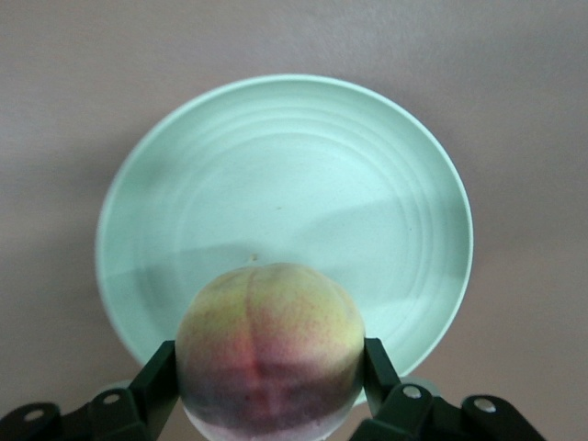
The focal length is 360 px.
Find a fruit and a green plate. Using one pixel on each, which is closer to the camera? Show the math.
Fruit: at (270, 339), depth ≈ 13.6 cm
Green plate: at (300, 169), depth ≈ 21.4 cm
Comparison: 13.6 < 21.4
Closer: fruit
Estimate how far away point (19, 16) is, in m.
0.181
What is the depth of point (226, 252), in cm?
22.5
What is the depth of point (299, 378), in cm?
13.2
